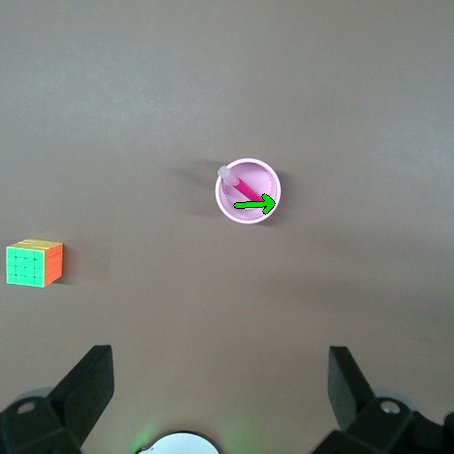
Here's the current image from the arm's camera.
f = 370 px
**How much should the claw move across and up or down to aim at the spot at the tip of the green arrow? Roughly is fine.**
Right 2 inches and up 3 inches

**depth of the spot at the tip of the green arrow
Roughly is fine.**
About 20 inches

